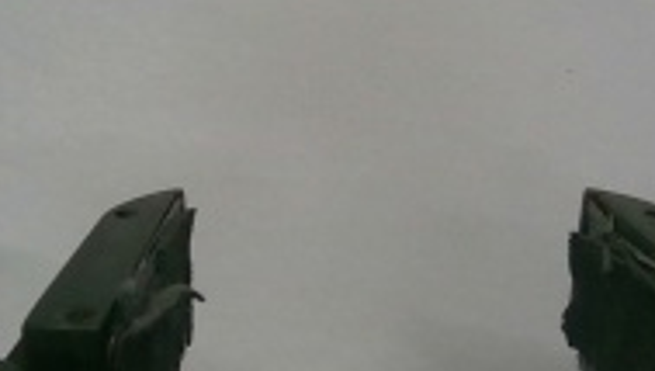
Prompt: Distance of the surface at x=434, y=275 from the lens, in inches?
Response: I'd say 5.9 in.

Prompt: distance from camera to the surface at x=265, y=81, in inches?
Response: Looks like 6.6 in.

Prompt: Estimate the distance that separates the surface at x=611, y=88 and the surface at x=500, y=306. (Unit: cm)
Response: Somewhere around 5.4 cm.

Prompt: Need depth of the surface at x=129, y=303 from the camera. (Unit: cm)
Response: That's 7.7 cm.

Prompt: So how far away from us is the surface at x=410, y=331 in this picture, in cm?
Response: Around 14.5 cm.

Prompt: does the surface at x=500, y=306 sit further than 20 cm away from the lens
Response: No

